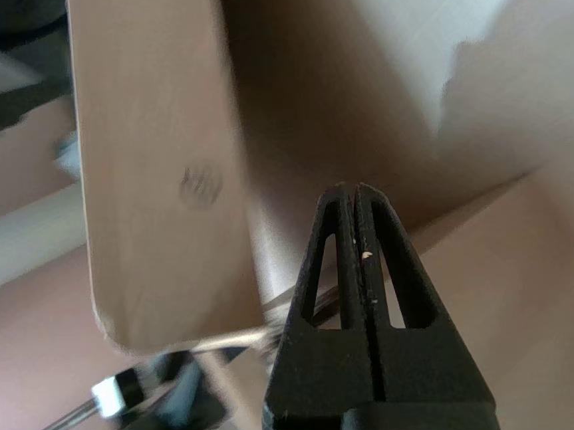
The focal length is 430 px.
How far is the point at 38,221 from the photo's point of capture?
1148 mm

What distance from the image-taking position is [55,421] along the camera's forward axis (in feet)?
4.05

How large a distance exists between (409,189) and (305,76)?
0.333 ft

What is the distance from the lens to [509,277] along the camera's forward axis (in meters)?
0.14

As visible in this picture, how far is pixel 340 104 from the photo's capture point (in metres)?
0.26

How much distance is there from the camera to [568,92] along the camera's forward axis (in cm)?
14.1

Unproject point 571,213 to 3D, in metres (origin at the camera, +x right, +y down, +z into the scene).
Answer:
(0.112, 0.000, 0.160)

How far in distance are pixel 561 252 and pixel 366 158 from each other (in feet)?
0.43

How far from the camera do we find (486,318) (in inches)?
5.41

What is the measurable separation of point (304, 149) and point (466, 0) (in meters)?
0.18

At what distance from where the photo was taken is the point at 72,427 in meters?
1.23

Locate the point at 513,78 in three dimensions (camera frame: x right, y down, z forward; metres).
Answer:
(0.086, -0.052, 0.156)

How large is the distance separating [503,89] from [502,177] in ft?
0.13

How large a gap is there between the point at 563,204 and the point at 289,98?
0.645ft

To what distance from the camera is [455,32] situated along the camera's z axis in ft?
0.55

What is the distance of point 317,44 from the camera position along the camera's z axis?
25.1 cm

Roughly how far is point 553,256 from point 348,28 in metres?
0.15

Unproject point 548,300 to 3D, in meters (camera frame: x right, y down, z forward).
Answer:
(0.093, 0.030, 0.146)
